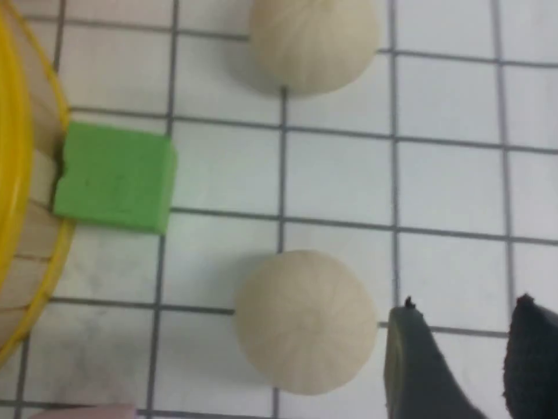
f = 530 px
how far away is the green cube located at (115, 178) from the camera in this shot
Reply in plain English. The green cube located at (115, 178) sits 19.3 centimetres from the camera.
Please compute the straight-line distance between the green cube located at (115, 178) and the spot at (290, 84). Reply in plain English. The straight-line distance between the green cube located at (115, 178) and the spot at (290, 84) is 8.2 centimetres.
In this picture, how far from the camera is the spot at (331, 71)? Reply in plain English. Relative to the camera, the spot at (331, 71) sits at a depth of 21.9 centimetres.
